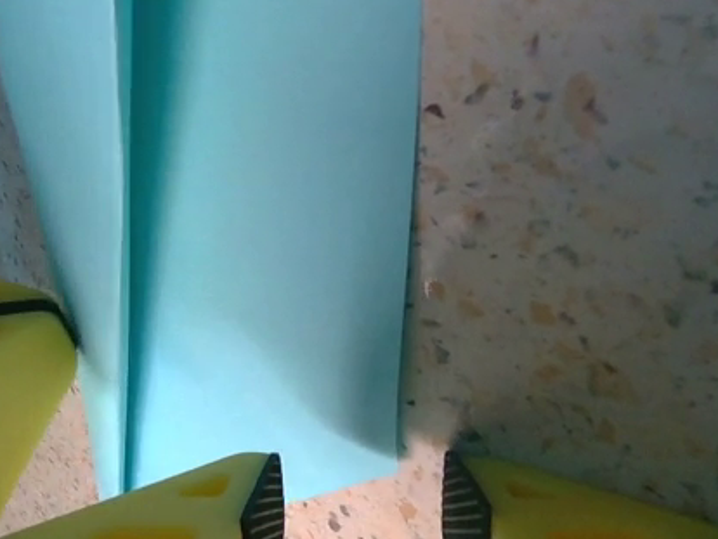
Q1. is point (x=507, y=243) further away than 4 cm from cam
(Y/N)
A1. Y

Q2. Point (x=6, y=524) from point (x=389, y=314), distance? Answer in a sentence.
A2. distance from point (x=6, y=524) to point (x=389, y=314) is roughly 28.6 cm

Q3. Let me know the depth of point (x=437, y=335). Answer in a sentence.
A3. The camera is separated from point (x=437, y=335) by 8.6 cm.

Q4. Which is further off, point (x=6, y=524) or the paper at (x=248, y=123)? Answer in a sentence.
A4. Checking point (x=6, y=524) against the paper at (x=248, y=123), the farther from the camera turns out to be point (x=6, y=524).

